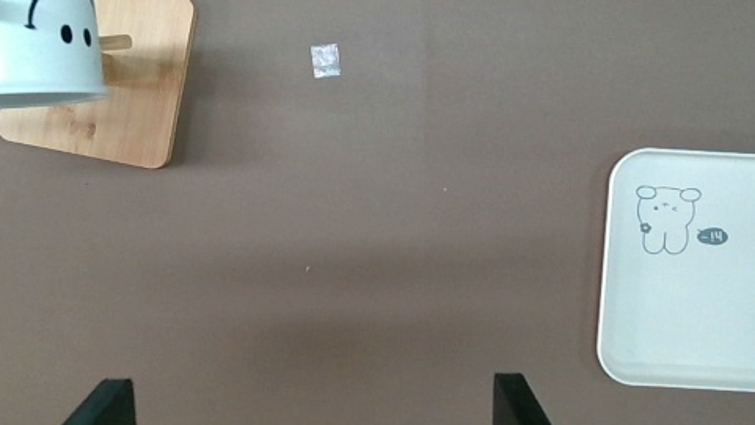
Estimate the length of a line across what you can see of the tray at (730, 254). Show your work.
Physical size: about 21.8 cm
Edges: (724, 390), (737, 155)
Apparent size = sqrt((737 - 724)^2 + (390 - 155)^2) = 235 px
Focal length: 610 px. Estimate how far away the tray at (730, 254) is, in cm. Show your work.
Depth = focal length * physical size / apparent size = 610 * 21.8 / 235 = 56.6 cm
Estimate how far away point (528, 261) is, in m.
0.563
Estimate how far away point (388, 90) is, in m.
0.558
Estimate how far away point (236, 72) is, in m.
0.560
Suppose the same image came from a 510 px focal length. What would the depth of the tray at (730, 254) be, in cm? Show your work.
Depth = focal length * physical size / apparent size = 510 * 21.8 / 235 = 47.3 cm
